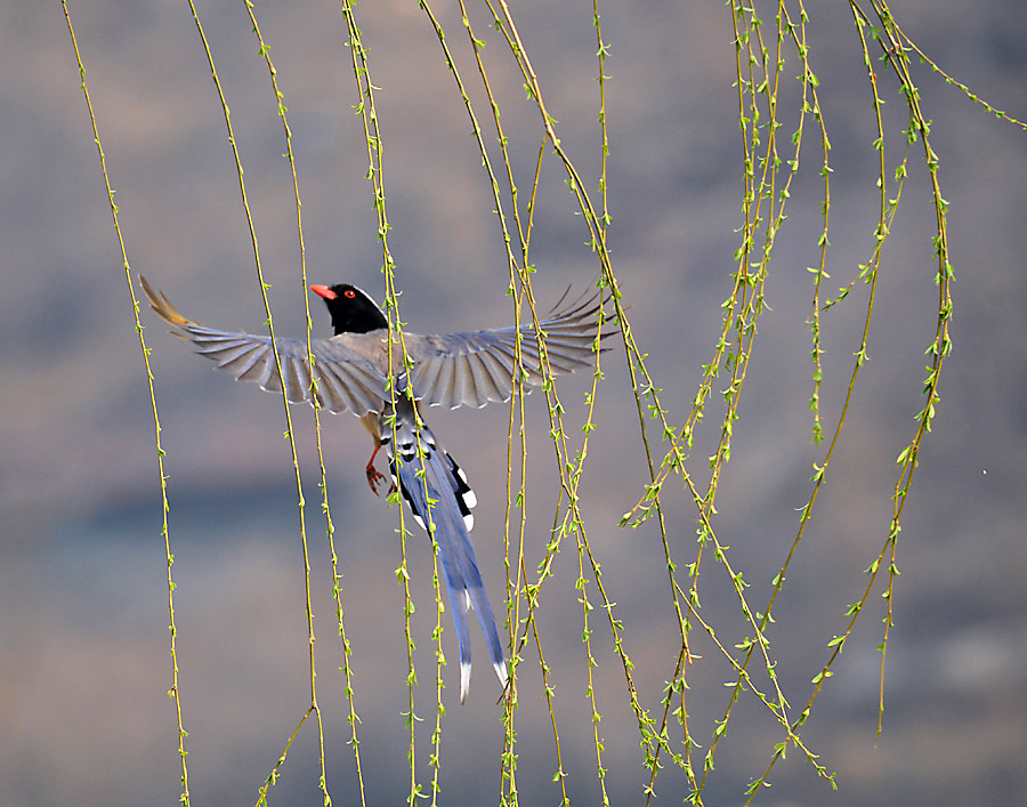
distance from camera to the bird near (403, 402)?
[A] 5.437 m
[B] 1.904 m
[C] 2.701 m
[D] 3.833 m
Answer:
B
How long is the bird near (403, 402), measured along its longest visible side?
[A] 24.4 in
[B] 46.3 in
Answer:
A
